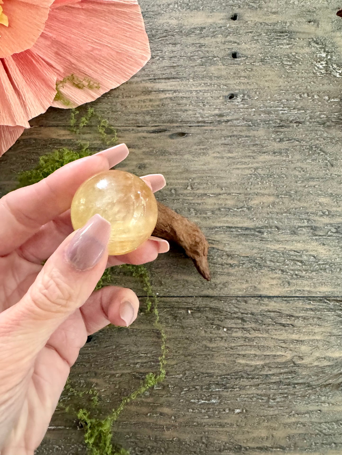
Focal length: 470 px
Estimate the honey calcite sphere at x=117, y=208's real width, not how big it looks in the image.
About 3.6 cm

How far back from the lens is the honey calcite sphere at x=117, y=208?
About 19.8 cm

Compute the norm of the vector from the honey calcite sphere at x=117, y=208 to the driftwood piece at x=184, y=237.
About 8.5 cm

